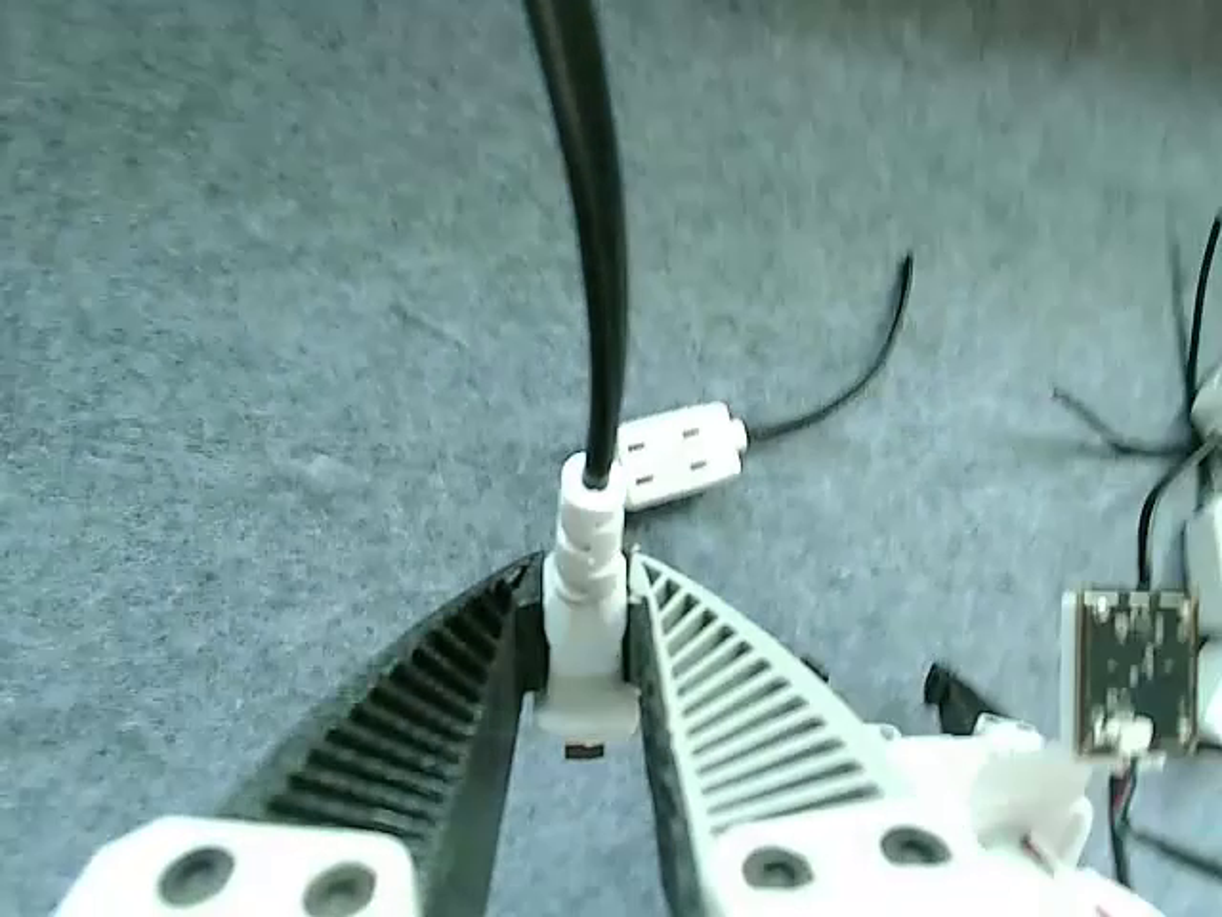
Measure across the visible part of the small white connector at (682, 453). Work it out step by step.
Actual span ≈ 3.1 cm
Endpoints: (672, 412), (692, 493)
Apparent span = sqrt((692 - 672)^2 + (493 - 412)^2) = 83 px
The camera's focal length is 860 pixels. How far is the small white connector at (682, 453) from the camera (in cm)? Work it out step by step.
Depth = focal length * actual span / apparent span = 860 * 3.1 / 83 = 32.1 cm
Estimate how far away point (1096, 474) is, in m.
0.392
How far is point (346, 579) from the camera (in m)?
0.294
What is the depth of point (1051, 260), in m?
0.401
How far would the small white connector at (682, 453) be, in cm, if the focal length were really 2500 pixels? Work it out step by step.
Depth = focal length * actual span / apparent span = 2500 * 3.1 / 83 = 93.4 cm
